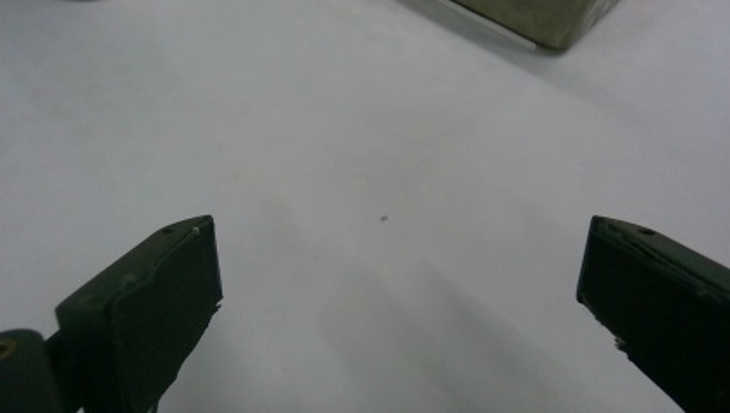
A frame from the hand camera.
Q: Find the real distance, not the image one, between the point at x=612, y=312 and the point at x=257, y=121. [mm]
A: Looks like 154 millimeters.
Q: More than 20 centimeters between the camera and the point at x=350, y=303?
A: no
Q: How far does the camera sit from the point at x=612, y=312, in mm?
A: It's roughly 78 millimeters from the lens.
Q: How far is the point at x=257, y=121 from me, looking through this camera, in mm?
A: Looks like 175 millimeters.
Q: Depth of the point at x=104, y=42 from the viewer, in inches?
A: Approximately 8.1 inches.
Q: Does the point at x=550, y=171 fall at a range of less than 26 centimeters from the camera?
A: yes
